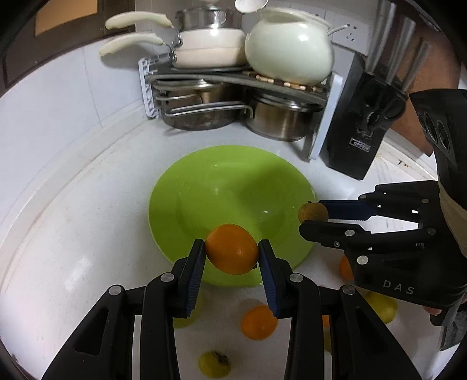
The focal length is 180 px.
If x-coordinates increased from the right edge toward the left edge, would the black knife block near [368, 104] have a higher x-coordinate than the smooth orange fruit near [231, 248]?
no
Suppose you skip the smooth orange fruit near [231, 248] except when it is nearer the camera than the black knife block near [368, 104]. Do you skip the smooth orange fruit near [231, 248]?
no
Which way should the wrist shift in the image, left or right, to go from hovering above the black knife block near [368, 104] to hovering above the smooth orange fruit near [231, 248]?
left
